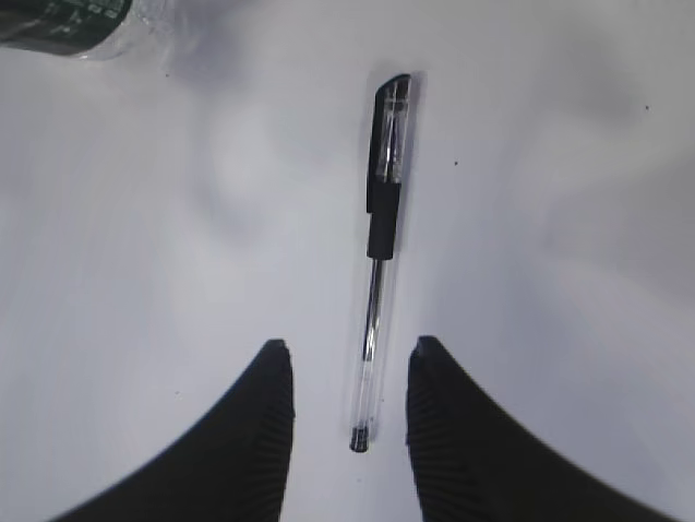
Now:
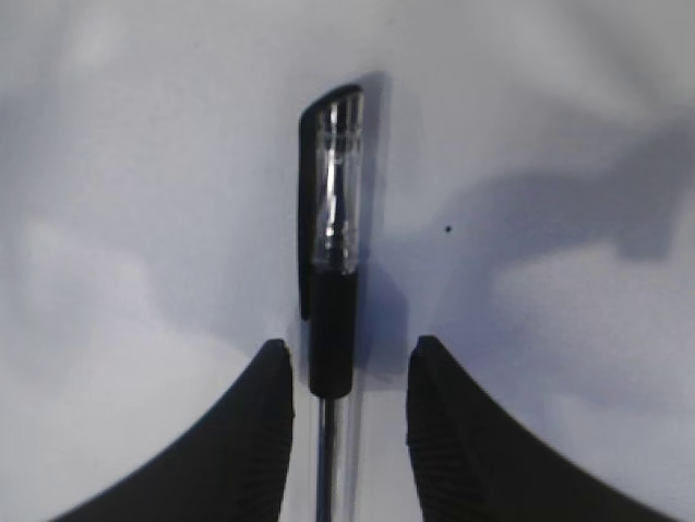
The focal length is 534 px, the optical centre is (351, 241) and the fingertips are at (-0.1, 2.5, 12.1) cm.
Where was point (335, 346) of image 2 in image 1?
[385, 226]
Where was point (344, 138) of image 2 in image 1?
[399, 102]
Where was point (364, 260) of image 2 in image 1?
[406, 180]
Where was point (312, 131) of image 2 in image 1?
[382, 99]
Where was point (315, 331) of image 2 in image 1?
[374, 219]
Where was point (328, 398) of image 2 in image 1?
[378, 259]
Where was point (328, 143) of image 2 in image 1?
[391, 105]
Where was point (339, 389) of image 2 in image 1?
[385, 254]
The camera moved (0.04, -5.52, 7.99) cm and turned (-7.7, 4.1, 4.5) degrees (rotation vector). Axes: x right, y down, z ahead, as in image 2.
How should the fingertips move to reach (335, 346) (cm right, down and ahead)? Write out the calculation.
Same point in image 1: (385, 226)
Lens distortion: small
Corrected for the turn = (385, 226) rotated by (7.7, -4.1, -4.5) degrees = (343, 152)
Parallax in y = 152 - 346 = -194 px
Pixels from centre = 152 - 241 = -89 px
Depth = (focal length * move down - pixels from centre * move ahead) / parallax = (534 * (-5.52) - (-89) * 7.99) / (-194) = (-2947.68 - (-711.11)) / (-194) = -2236.57 / (-194) = 11.5 cm
Right of the camera = (x - centre x) * depth / focal length = (335 - 351) * 11.5 / 534 = -0.3 cm
Down from the camera = (y - centre y) * depth / focal length = (346 - 241) * 11.5 / 534 = 2.3 cm
From the fingertips = (right, down, depth) - fingertips = (-0.3, 2.3, 11.5) - (-0.1, 2.5, 12.1) = (-0.2, -0.2, -0.6) cm
Between the fingers? yes
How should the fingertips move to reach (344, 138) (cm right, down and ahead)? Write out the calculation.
Same point in image 1: (399, 102)
Lens distortion: small
Corrected for the turn = (399, 102) rotated by (7.7, -4.1, -4.5) degrees = (348, 21)
Parallax in y = 21 - 138 = -117 px
Pixels from centre = 21 - 241 = -220 px
Depth = (focal length * move down - pixels from centre * move ahead) / parallax = (534 * (-5.52) - (-220) * 7.99) / (-117) = (-2947.68 - (-1757.8)) / (-117) = -1189.88 / (-117) = 10.2 cm
Right of the camera = (x - centre x) * depth / focal length = (344 - 351) * 10.2 / 534 = -0.1 cm
Down from the camera = (y - centre y) * depth / focal length = (138 - 241) * 10.2 / 534 = -2.0 cm
From the fingertips = (right, down, depth) - fingertips = (-0.1, -2.0, 10.2) - (-0.1, 2.5, 12.1) = (0.0, -4.5, -1.9) cm
Between the fingers? no
